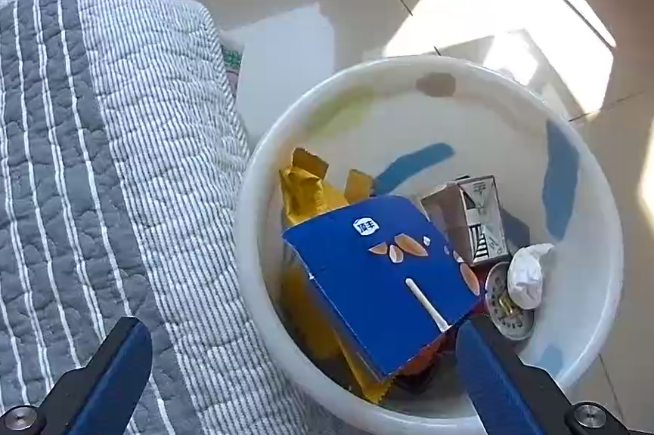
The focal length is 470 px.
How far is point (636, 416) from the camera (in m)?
0.416
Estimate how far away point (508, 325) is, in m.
0.243
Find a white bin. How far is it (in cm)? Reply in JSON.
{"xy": [376, 113], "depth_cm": 25.8}
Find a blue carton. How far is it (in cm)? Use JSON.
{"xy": [359, 253], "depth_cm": 19.7}
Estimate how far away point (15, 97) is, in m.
0.292
